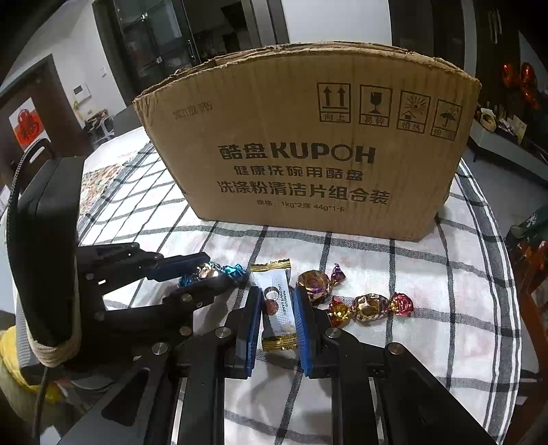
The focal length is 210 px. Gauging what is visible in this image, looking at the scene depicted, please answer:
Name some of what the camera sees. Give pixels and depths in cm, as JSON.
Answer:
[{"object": "checked tablecloth", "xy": [445, 274], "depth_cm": 14.2}, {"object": "cardboard box", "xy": [308, 144], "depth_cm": 11.8}, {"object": "white candy sachet", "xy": [277, 304], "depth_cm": 11.8}]

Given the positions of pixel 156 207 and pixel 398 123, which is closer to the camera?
pixel 398 123

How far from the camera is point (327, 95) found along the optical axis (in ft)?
0.289

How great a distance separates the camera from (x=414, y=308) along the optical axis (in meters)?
0.133

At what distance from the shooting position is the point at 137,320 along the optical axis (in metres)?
0.094

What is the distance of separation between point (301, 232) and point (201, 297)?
107mm

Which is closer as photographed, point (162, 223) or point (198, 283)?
point (198, 283)

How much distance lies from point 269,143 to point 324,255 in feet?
0.339

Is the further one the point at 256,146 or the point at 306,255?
the point at 306,255

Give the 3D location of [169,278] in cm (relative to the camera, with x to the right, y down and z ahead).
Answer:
(-8.9, 3.5, 15.7)

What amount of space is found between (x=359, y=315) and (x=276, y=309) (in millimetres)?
59

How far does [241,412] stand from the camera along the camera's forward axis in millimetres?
110

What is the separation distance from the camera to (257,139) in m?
0.123

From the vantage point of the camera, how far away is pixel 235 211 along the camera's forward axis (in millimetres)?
196

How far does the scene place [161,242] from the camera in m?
0.223

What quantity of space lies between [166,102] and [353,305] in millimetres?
191

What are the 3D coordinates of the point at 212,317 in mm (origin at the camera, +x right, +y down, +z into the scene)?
(-54, 67, 159)

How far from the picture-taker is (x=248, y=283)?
17.4 centimetres
